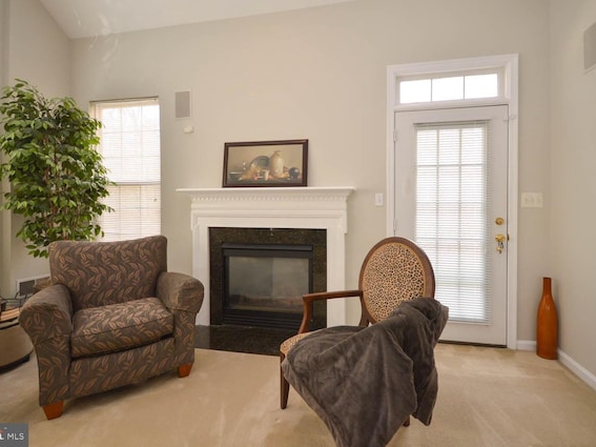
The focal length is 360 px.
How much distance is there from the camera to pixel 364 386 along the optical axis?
4.43 feet

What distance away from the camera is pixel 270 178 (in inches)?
137

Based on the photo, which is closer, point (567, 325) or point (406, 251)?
point (406, 251)

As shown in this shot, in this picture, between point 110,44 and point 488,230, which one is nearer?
point 488,230

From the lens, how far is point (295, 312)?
3512mm

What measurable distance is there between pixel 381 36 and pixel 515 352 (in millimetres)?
2908

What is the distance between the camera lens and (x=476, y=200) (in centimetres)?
307

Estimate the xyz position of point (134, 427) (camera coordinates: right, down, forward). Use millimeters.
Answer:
(-888, 1103, 1947)

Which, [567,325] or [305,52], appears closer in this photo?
[567,325]

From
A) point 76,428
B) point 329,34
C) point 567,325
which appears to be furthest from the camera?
point 329,34

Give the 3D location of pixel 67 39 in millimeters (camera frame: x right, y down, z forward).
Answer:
(-2537, -2027, 3951)

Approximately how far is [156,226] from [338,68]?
2.45m

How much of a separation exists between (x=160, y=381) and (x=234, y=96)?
2608 mm

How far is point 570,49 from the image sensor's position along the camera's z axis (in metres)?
2.65

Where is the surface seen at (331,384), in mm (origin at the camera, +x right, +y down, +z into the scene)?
(129, 618, 1394)

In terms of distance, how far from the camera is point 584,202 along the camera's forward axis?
2487 millimetres

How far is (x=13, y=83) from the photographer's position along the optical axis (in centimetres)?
338

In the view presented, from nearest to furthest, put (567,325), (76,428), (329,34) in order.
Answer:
(76,428) → (567,325) → (329,34)

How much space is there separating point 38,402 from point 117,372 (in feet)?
1.70

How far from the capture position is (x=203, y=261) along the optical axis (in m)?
3.63

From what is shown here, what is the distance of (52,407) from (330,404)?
167cm

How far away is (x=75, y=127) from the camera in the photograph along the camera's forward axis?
3.27 metres

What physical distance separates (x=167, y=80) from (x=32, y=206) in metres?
1.75
